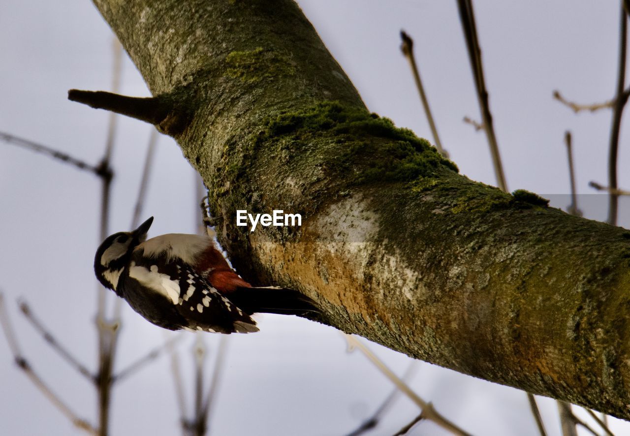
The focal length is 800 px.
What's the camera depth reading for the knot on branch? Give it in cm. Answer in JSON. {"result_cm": 70.0}
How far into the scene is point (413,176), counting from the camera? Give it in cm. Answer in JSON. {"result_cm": 56.3}
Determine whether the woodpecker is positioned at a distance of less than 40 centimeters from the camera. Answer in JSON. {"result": false}
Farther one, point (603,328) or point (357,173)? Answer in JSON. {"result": "point (357,173)"}
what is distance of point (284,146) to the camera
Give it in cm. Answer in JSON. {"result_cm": 61.9}
